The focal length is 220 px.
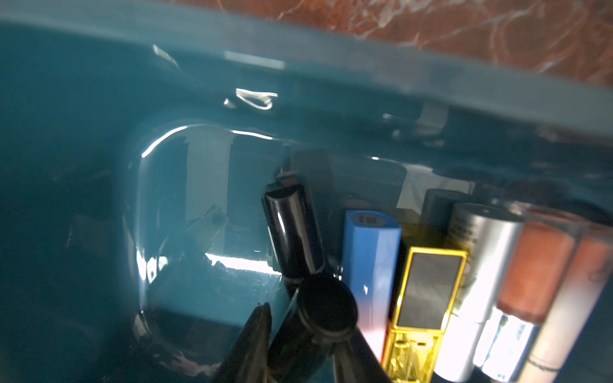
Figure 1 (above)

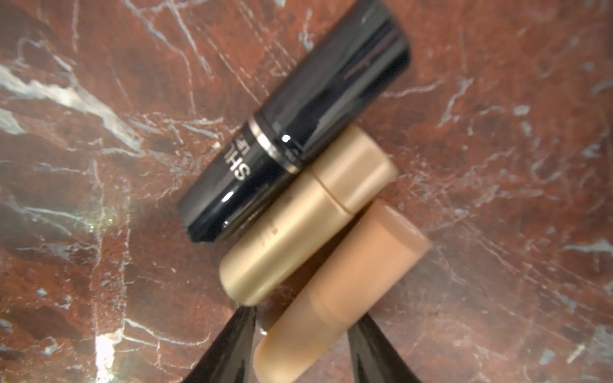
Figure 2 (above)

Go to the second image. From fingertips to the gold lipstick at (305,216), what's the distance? 5.5 centimeters
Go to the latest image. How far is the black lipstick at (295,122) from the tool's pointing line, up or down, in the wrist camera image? 7.8 centimeters up
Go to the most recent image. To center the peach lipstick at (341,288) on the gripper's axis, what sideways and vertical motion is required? 1.3 centimeters to the right, then 3.0 centimeters up
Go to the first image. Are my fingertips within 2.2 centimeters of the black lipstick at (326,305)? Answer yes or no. no
